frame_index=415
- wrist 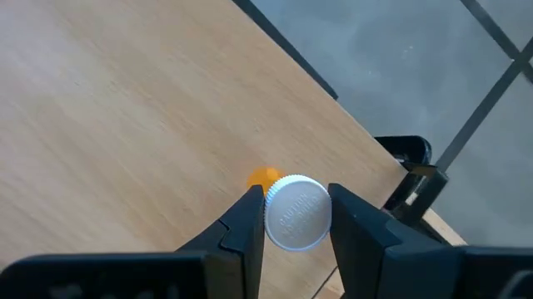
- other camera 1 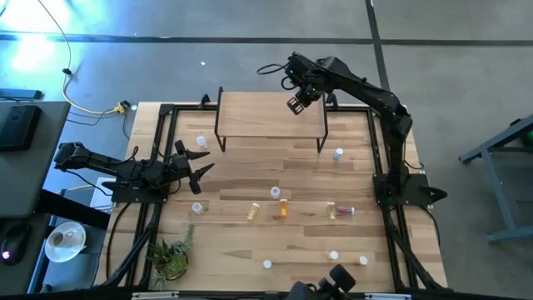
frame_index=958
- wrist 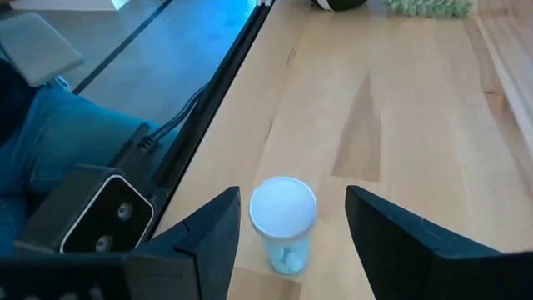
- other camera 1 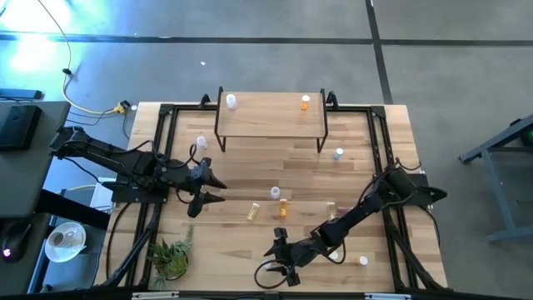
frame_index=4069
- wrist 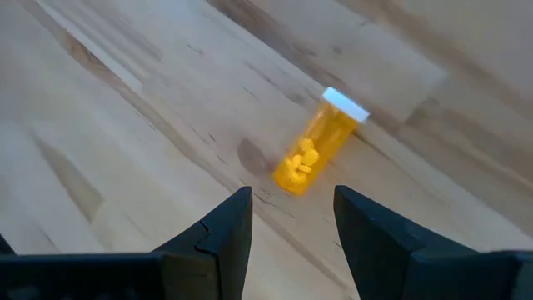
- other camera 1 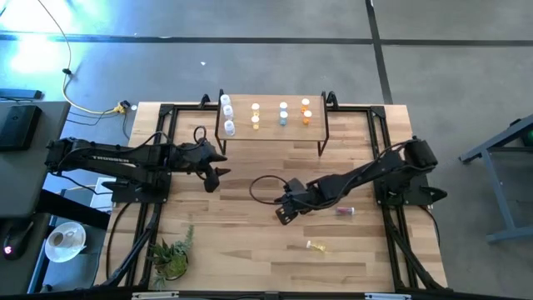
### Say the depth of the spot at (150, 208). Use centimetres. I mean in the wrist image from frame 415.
Its depth is about 15.7 cm.

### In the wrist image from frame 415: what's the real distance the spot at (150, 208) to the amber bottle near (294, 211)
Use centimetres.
Looks like 10.2 cm.

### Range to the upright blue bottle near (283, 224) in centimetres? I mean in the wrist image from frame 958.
Estimated at 9.5 cm.

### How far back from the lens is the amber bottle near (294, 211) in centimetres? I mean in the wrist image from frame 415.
It's roughly 9.4 cm from the lens.

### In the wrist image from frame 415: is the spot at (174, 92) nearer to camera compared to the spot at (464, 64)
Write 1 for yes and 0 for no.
1

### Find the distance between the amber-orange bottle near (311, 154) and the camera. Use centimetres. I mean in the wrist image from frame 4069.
About 16.2 cm from the camera.

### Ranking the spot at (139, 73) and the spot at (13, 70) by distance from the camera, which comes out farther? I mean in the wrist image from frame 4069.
The spot at (13, 70) is deeper.

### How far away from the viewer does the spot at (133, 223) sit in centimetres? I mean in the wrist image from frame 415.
15.6 cm from the camera.

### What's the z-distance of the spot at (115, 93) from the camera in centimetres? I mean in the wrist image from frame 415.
It's 15.3 cm away.

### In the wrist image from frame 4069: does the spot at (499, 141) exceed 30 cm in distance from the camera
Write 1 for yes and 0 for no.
0

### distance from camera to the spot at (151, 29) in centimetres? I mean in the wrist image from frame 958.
It's roughly 187.0 cm from the lens.

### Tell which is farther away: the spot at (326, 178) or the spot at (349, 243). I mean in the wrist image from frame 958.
The spot at (326, 178) sits farther back.

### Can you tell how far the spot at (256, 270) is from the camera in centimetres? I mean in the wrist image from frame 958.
Its depth is about 14.6 cm.

